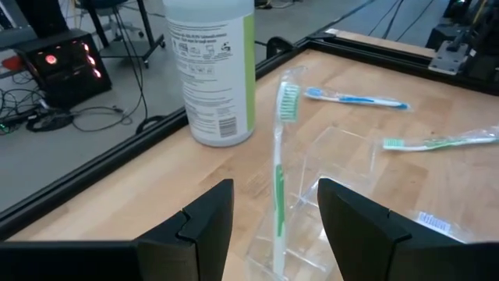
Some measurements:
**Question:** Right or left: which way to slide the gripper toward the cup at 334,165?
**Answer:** right

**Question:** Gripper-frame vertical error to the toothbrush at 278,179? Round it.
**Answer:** down 4cm

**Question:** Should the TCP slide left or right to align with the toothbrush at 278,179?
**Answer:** right

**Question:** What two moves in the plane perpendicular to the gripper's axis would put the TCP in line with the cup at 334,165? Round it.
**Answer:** right 11cm / down 10cm

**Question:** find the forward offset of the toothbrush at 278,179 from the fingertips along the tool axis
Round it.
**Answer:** 9cm

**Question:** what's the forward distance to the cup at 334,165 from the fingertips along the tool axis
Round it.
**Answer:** 23cm

